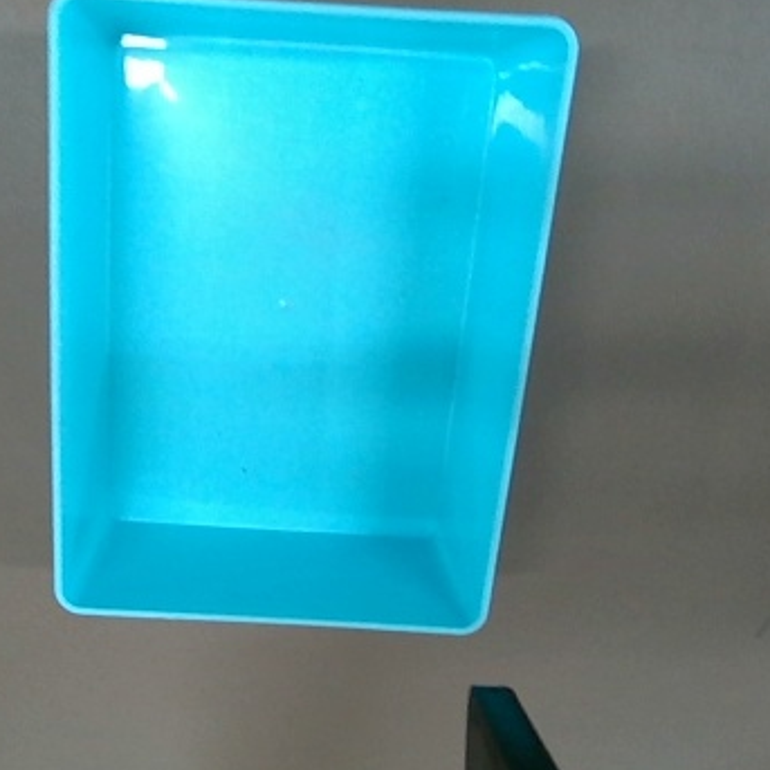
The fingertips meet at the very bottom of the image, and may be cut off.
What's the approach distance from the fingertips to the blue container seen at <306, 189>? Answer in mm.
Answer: About 364 mm, forward only.
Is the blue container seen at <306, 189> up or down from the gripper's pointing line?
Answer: Move the gripper up.
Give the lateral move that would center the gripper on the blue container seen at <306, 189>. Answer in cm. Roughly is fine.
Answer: 3 cm to the right or so.
